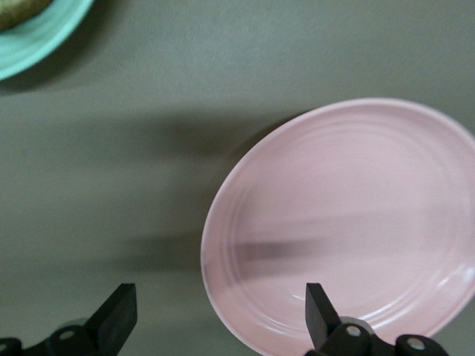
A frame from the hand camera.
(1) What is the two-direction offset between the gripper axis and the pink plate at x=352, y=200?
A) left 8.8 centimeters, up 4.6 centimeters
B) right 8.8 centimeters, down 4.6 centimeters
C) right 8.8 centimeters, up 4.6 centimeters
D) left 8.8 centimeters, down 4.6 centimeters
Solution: C) right 8.8 centimeters, up 4.6 centimeters
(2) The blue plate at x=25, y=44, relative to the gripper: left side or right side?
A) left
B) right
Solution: A) left
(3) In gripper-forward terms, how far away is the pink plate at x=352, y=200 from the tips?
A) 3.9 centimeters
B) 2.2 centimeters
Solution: A) 3.9 centimeters
